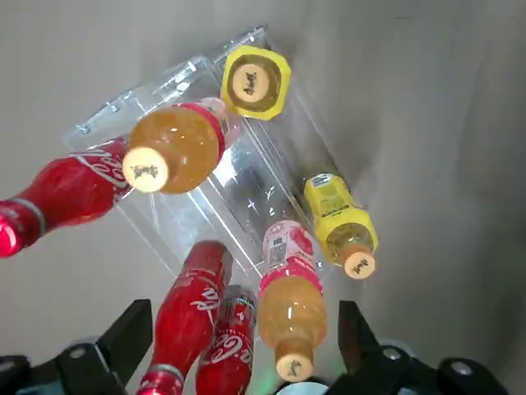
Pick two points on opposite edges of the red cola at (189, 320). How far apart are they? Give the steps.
Physical size ~ 4.8 cm
Edges: (158, 313), (214, 327)
Size in the image = sqrt((214 - 158)**2 + (327 - 313)**2) = 58 px
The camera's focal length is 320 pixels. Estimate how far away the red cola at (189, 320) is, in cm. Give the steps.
Distance = focal length * physical size / size in the image = 320 * 4.8 / 58 = 26.5 cm
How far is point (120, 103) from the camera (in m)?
0.313
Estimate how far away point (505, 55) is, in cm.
42.6
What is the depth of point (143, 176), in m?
0.193
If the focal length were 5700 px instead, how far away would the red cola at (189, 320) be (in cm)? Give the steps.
Distance = focal length * physical size / size in the image = 5700 * 4.8 / 58 = 471.7 cm
